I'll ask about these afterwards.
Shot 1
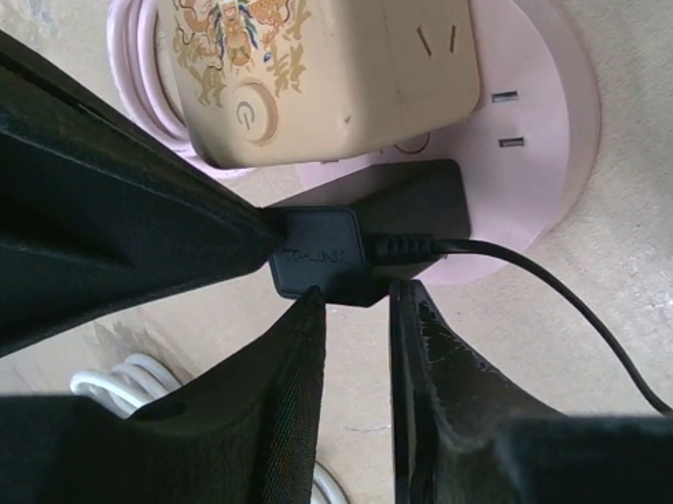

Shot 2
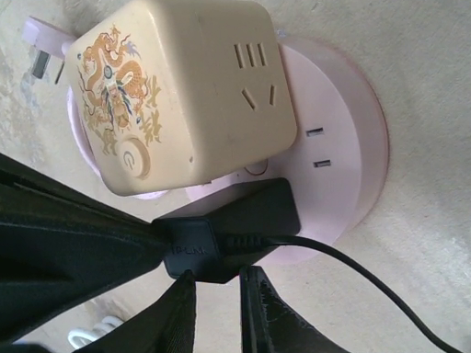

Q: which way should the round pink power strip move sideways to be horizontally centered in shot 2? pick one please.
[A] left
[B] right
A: A
